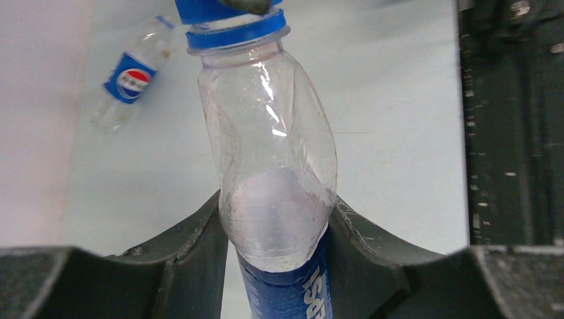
depth check: the surface at (153, 275) beyond the surface at (376, 182)?
Options: No | Yes
No
How far into the scene is the surface at (157, 69), counting from the camera?
Options: 0.998 meters | 0.500 meters
0.500 meters
is the surface at (122, 35) nearer to camera compared to the surface at (244, 180)
Options: No | Yes
No
